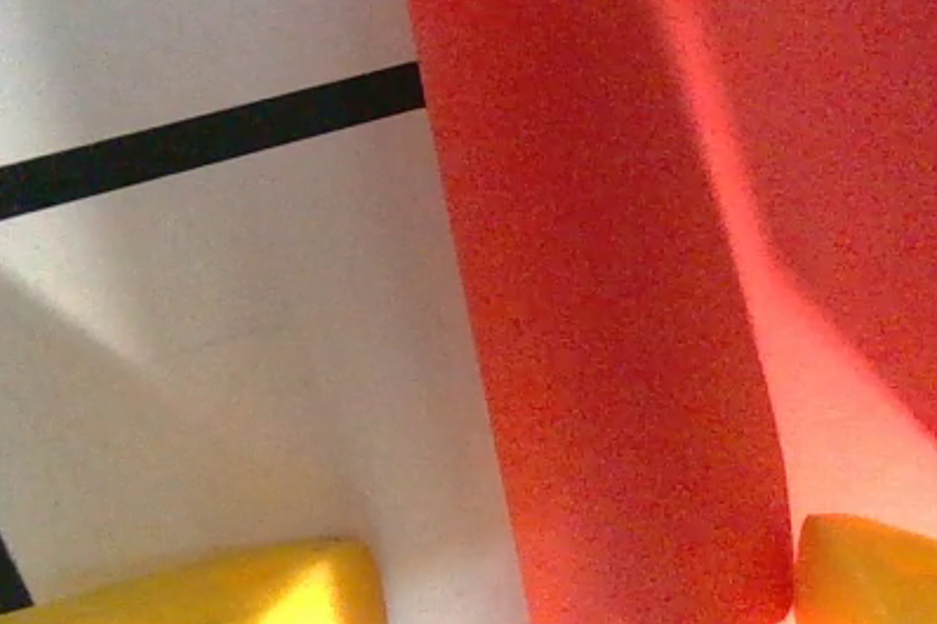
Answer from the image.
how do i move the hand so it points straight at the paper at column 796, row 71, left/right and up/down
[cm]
2.1 centimeters right / 4.6 centimeters up

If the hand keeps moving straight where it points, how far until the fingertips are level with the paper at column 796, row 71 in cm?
1.6 centimeters

